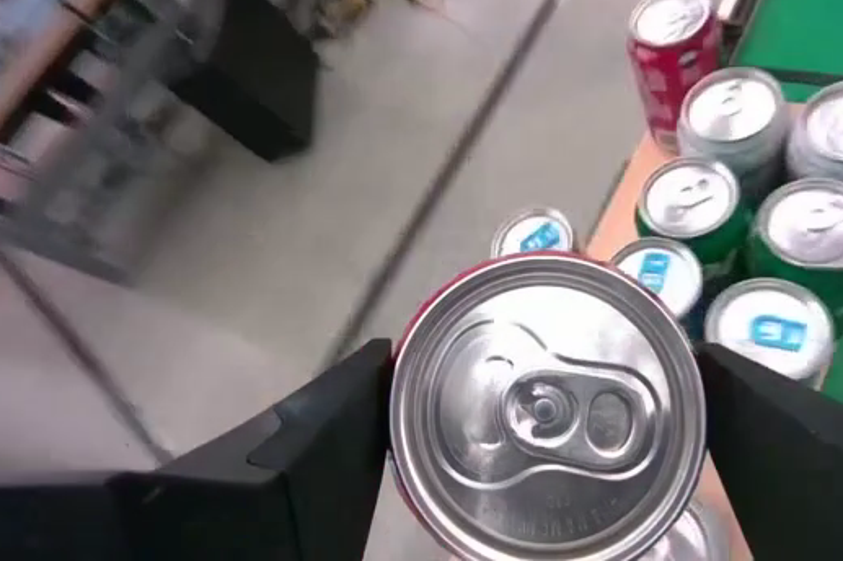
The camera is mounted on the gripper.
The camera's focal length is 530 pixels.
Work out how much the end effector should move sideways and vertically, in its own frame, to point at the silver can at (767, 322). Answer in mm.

117 mm right and 52 mm down

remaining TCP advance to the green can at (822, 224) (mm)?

about 160 mm

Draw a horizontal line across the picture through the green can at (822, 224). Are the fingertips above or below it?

below

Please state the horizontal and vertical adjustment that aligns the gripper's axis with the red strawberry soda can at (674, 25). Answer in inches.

4.3 in right and 3.6 in up

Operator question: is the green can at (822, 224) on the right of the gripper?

yes

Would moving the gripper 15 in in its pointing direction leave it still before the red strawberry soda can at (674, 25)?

no

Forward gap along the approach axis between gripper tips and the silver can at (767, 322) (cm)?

about 13.0 cm

